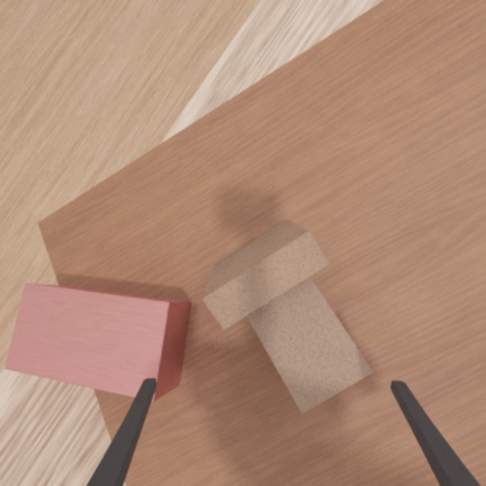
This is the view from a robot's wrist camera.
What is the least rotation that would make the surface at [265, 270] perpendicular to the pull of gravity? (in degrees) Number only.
25

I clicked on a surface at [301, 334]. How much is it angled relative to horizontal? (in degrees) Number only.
0

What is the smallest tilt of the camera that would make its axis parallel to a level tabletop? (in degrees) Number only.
73

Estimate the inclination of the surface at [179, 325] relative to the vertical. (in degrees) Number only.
0

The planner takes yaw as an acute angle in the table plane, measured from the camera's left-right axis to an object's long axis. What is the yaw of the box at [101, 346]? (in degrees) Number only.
7

